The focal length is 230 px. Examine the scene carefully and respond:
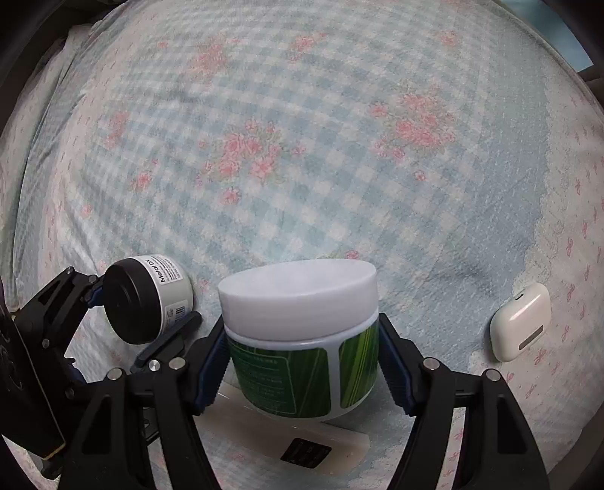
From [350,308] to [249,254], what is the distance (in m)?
0.08

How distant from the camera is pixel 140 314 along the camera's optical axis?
10.2 cm

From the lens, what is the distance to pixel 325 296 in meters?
0.07

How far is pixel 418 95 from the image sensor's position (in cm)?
10.6

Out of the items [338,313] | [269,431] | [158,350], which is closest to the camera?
[338,313]

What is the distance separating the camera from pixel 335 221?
0.12 metres

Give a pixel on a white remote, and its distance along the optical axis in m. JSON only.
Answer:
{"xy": [291, 449], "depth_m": 0.130}

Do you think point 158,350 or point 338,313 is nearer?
point 338,313

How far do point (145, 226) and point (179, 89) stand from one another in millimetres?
118

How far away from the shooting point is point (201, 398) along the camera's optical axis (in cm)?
6.4

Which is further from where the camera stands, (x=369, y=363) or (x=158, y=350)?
(x=158, y=350)

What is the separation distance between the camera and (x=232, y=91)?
0.13 m

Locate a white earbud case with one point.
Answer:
(523, 326)

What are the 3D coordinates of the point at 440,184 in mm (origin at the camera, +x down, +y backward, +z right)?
(-42, -111, 79)

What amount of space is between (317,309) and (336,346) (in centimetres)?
1.5

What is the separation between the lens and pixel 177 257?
0.477 ft

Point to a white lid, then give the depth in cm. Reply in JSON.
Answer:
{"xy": [299, 314], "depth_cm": 6.9}

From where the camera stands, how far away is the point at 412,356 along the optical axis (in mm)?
78

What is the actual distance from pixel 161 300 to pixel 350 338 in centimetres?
10.2

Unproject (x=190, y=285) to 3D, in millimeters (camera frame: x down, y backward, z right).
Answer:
(19, -140, -74)
